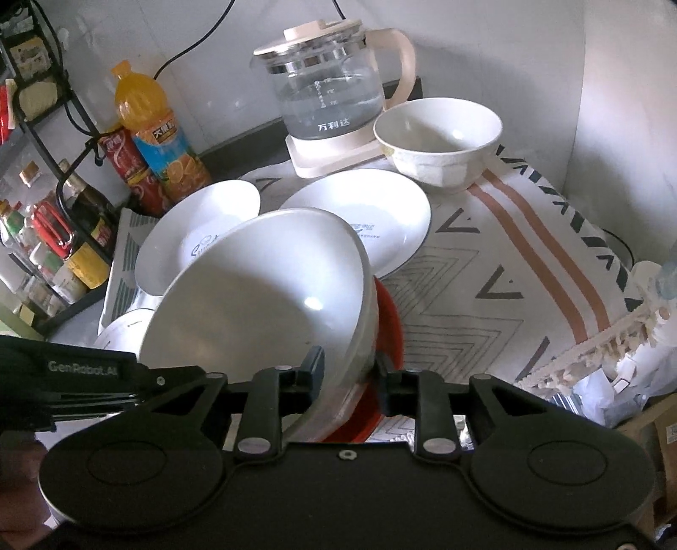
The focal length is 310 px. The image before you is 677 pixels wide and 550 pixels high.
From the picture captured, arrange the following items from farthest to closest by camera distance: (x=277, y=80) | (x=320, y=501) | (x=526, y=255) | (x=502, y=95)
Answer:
1. (x=502, y=95)
2. (x=277, y=80)
3. (x=526, y=255)
4. (x=320, y=501)

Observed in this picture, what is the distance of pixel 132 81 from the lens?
1.016 ft

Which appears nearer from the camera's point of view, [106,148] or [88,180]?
[106,148]

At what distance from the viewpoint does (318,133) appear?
0.379m

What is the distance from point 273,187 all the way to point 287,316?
0.282 m

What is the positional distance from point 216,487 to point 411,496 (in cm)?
3.3

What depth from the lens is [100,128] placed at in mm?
379

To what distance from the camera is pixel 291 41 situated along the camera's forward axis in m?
0.281

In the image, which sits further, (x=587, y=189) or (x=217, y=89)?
(x=587, y=189)

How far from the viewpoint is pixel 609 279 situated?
228 mm

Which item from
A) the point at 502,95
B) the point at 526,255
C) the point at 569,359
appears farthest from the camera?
the point at 502,95

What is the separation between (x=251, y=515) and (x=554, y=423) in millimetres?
65

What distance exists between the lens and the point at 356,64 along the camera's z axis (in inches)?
12.75

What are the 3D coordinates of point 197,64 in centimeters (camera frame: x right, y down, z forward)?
(-24.2, -34.8, 38.0)

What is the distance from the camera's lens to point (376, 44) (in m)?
0.328

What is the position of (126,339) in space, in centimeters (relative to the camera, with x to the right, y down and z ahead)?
(-26.9, 7.2, 31.1)

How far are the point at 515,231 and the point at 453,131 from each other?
0.166 m

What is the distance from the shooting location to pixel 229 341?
188 mm

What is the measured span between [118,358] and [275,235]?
0.111 metres

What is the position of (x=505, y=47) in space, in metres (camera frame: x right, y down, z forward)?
(0.338, -0.497, 0.474)

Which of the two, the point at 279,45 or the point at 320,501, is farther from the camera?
the point at 279,45

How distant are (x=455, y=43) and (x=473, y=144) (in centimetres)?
31.4

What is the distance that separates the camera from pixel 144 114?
0.343 m
